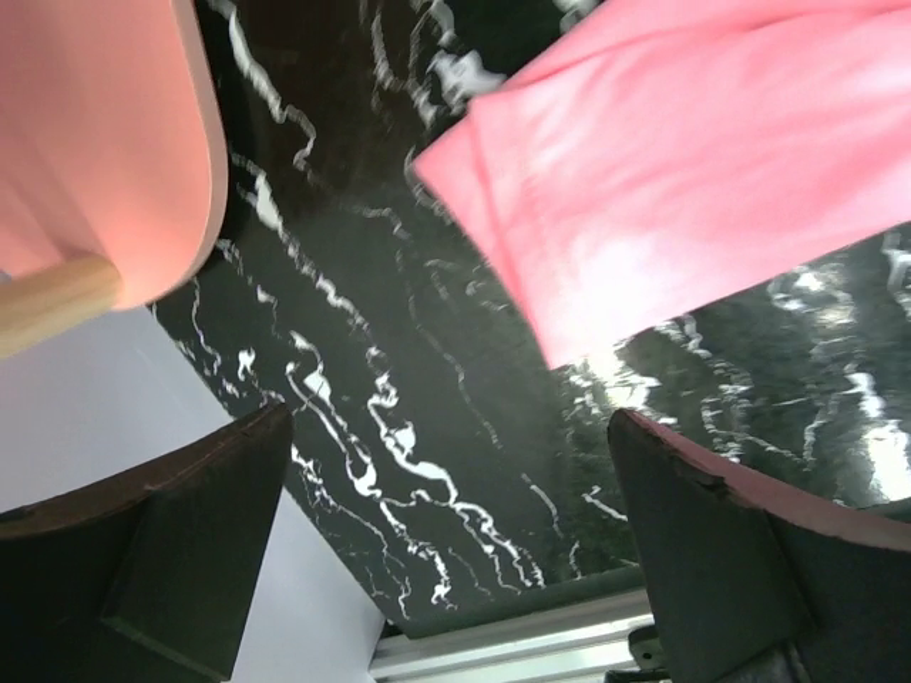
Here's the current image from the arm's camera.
Question: From the wrist camera, does the soft salmon-pink cloth t-shirt at (688, 150) show up left or right of the gripper?
Answer: Right.

Question: Compute the distance along the gripper's forward axis from the finger tips to the soft salmon-pink cloth t-shirt at (688, 150). In cm, please.
Answer: 13.5 cm.

